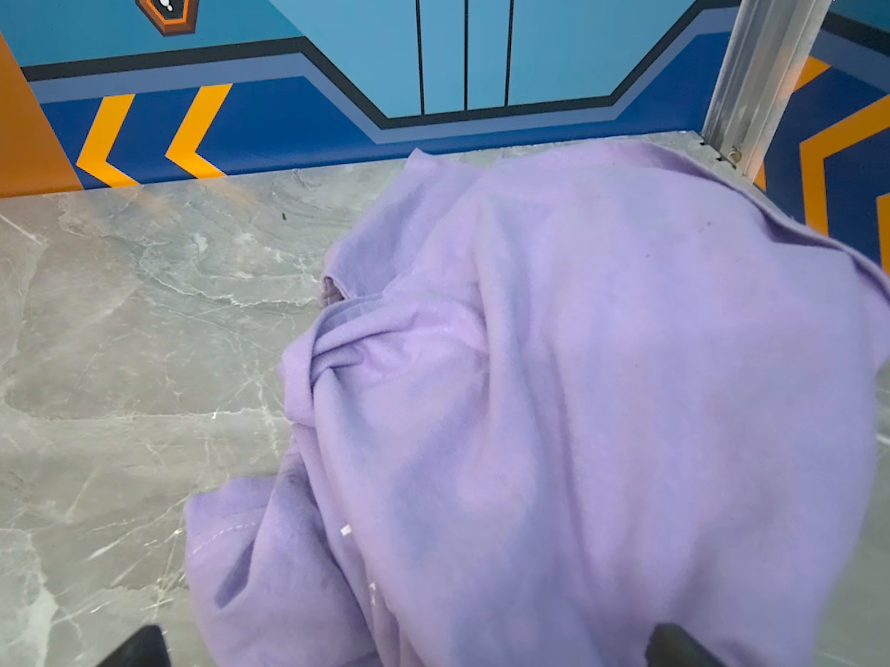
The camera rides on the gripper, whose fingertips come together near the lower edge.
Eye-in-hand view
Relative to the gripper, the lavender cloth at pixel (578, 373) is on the right.
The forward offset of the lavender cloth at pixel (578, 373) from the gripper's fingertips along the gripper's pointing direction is 8.5 centimetres.
